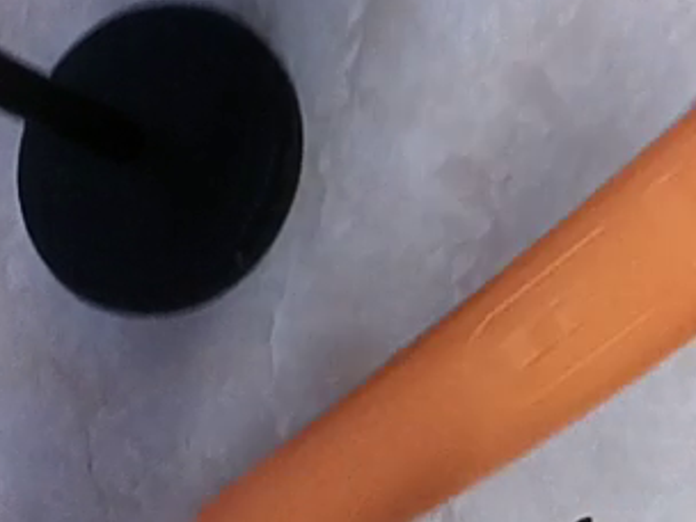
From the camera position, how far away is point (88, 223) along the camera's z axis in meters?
0.280

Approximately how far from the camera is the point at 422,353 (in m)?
0.150

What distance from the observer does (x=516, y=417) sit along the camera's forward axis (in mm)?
139

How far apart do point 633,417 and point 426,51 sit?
0.449ft

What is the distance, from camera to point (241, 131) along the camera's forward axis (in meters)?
0.267

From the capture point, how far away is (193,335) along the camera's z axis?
0.277 m

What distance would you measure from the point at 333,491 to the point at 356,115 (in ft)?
0.469

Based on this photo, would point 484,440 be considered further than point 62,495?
No

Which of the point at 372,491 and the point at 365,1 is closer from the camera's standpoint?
the point at 372,491

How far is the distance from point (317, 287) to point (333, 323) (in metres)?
0.013

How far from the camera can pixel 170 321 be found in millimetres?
281

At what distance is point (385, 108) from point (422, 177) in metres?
0.027

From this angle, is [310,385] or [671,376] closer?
[671,376]

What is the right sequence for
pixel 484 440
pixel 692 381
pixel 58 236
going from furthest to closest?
pixel 58 236
pixel 692 381
pixel 484 440

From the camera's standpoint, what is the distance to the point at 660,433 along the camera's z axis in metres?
0.228

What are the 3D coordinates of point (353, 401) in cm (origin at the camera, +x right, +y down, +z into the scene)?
(0.1, 2.9, 16.3)

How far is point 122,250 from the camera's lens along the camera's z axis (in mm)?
275

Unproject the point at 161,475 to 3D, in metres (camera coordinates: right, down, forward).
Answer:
(-0.066, 0.076, 0.275)

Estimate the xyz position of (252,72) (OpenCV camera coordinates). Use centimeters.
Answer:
(-3.3, -6.4, 27.0)

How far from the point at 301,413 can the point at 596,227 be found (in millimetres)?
158

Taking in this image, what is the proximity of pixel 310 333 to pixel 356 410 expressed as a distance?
10.4 centimetres

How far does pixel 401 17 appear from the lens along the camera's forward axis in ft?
0.886

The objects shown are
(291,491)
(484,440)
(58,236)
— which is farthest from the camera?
(58,236)
